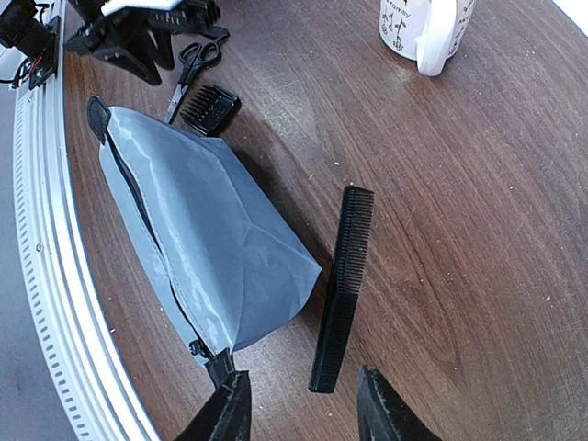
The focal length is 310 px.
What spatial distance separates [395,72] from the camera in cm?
27.5

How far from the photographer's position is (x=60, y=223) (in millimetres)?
299

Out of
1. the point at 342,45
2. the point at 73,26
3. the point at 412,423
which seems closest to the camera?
the point at 412,423

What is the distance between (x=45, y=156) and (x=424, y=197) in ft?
1.538

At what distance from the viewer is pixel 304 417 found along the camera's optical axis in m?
0.223

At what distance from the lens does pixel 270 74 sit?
0.294 meters

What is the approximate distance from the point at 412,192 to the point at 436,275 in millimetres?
71

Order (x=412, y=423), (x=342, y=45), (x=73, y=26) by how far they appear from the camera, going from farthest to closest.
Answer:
(x=73, y=26)
(x=342, y=45)
(x=412, y=423)

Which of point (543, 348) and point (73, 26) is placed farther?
point (73, 26)

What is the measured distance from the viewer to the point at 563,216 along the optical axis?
8.75 inches

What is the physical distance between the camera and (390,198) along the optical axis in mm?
251

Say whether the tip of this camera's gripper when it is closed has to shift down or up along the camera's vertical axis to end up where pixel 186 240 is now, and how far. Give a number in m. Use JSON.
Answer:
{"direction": "up", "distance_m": 0.043}

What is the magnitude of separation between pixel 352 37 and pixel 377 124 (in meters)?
0.112

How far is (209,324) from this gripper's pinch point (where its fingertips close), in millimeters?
72

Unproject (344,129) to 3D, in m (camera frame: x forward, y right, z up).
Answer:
(0.269, 0.042, 0.080)

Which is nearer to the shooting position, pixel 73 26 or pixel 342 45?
pixel 342 45

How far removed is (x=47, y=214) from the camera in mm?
305

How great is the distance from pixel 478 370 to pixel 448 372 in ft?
0.090

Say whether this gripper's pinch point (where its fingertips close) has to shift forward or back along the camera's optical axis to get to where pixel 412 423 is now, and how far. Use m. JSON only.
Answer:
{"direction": "back", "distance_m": 0.032}

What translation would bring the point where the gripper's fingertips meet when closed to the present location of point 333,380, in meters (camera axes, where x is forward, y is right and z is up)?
(0.134, 0.027, -0.076)

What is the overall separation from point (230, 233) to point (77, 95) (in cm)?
36.8

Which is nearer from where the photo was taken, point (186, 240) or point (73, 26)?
point (186, 240)

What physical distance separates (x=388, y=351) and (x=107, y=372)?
10.85 inches

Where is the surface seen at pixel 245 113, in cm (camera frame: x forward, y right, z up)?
(28.8, -5.1, 10.1)

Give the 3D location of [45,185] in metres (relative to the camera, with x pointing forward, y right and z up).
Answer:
(0.316, -0.334, 0.044)

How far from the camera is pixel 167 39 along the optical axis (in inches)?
10.11

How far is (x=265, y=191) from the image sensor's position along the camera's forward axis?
0.268 m
